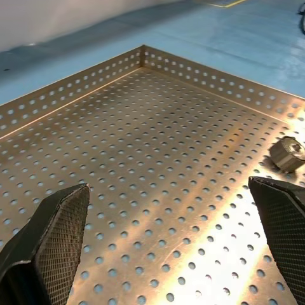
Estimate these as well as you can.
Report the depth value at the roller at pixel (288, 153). 27.5 cm
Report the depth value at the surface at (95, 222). 23.1 cm
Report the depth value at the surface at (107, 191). 25.8 cm
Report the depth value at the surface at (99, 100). 37.6 cm
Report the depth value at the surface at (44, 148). 29.6 cm
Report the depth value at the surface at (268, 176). 28.9 cm
